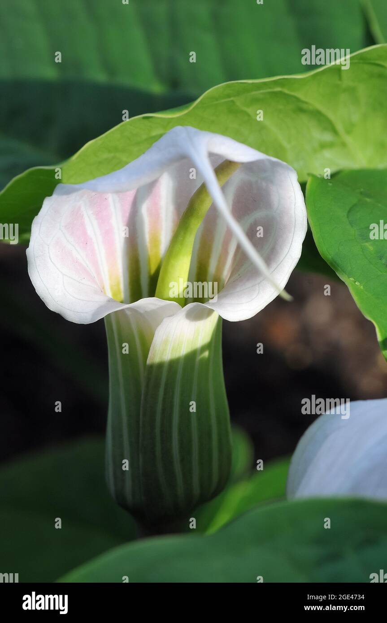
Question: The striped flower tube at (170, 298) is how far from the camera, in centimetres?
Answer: 27.3 cm

